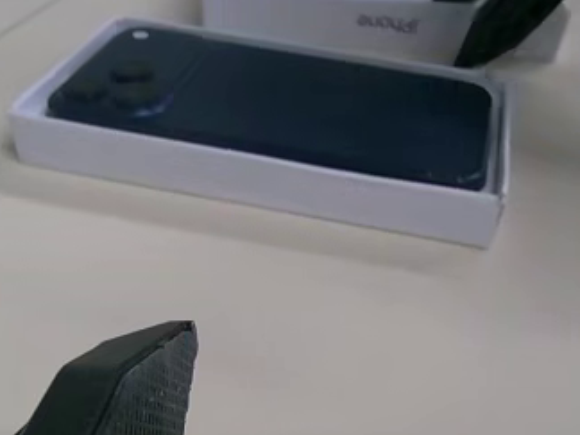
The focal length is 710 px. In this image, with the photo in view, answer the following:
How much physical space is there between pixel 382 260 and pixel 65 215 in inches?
4.25

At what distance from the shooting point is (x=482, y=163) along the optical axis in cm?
23.9

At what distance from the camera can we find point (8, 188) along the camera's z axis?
254 millimetres

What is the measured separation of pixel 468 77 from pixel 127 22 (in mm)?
147

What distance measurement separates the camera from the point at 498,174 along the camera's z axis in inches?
9.42

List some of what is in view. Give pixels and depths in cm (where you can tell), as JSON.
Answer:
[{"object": "phone", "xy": [290, 99]}, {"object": "shallow white box", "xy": [251, 183], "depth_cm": 24.2}]

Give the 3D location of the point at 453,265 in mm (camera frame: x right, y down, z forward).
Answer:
(55, 16, 231)

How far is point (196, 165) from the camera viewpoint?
0.796 feet

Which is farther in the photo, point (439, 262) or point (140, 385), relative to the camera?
point (439, 262)

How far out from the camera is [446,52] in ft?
1.15

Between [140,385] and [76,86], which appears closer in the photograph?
[140,385]

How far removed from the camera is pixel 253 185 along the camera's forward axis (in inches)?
9.53

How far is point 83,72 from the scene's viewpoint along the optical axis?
27.3 centimetres

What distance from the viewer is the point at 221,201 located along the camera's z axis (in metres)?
0.25

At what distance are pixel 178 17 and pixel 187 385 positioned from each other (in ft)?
1.03

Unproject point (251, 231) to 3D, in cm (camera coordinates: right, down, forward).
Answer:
(-1.2, 0.5, 23.9)

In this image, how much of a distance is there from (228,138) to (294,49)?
0.269 ft
